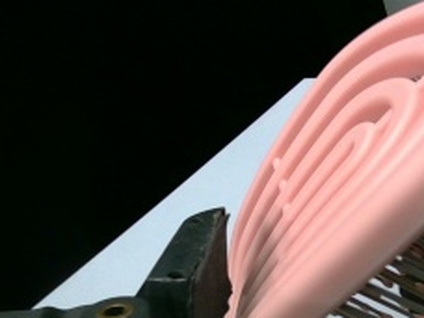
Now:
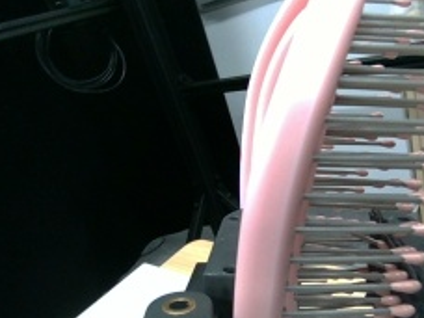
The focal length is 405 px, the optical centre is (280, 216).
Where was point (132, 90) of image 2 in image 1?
out of view
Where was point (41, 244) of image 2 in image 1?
[200, 114]
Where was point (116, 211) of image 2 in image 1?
[260, 82]
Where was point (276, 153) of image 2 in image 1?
moved
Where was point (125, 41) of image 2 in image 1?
out of view
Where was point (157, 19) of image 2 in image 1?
out of view
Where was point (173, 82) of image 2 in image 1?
out of view
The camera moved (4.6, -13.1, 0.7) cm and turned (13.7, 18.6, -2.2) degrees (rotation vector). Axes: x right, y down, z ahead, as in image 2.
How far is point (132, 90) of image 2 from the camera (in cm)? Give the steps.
Match in image 1: out of view, so can't triangulate
Depth: about 144.0 cm
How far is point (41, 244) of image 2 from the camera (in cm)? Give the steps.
Match in image 1: (200, 114)
Lens distortion: small
Without the rotation = (200, 114) rotated by (-13.7, -18.6, 2.2) degrees = (56, 201)
Parallax in y = 201 - 244 = -43 px
Pixels from centre = 201 - 216 = -15 px
Depth = (focal length * move down - pixels from centre * move ahead) / parallax = (405 * (-13.1) - (-15) * 0.7) / (-43) = (-5305.5 - (-10.5)) / (-43) = -5295 / (-43) = 123.1 cm
